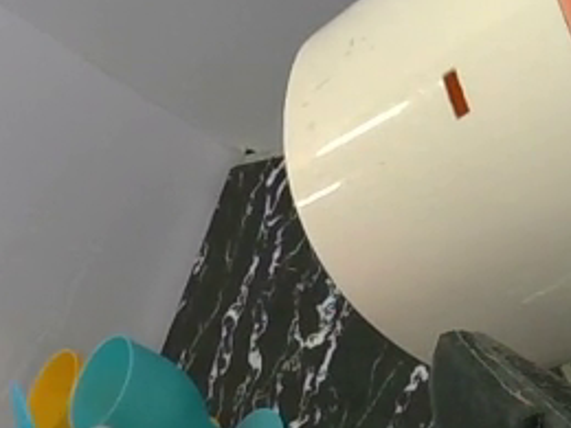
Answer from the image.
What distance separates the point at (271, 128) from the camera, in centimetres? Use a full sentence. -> The distance between the lens and the point at (271, 128) is 96.6 centimetres.
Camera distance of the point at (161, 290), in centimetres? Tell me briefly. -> The depth of the point at (161, 290) is 99.0 centimetres.
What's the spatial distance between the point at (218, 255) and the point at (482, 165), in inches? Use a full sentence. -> The actual distance between the point at (218, 255) and the point at (482, 165) is close to 23.8 inches.
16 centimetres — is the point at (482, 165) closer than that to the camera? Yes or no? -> No.
